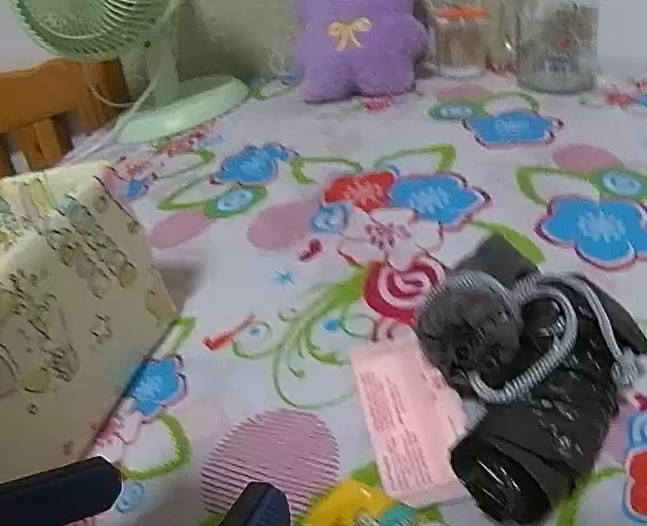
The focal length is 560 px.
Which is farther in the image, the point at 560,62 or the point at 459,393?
the point at 560,62

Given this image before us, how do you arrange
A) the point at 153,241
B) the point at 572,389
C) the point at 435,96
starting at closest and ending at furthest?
the point at 572,389 < the point at 153,241 < the point at 435,96

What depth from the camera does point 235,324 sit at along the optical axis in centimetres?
29.6

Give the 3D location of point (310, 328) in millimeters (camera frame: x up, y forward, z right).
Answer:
(-32, 280, -7)

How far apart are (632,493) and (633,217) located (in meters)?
0.20

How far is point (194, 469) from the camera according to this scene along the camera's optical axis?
22.2 cm

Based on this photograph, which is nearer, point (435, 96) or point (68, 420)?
point (68, 420)

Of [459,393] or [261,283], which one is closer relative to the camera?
[459,393]

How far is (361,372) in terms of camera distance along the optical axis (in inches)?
9.35

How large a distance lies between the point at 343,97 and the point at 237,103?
13.9cm

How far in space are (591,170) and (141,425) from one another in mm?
331

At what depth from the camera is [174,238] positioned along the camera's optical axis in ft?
1.29

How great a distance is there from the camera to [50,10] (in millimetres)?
499

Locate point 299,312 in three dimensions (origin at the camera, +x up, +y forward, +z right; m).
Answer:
(-0.025, 0.292, -0.013)

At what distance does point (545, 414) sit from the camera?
0.17 metres

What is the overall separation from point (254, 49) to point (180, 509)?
63.8 cm

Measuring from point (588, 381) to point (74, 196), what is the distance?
230 millimetres

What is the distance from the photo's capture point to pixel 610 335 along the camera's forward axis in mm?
185

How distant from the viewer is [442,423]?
201mm

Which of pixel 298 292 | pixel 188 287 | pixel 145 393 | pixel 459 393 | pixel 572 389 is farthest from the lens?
pixel 188 287

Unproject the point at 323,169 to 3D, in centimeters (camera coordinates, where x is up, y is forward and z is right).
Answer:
(7.2, 43.6, -0.2)

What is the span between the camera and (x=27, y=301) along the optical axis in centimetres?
21.0

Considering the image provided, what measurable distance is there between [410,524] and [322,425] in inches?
3.04
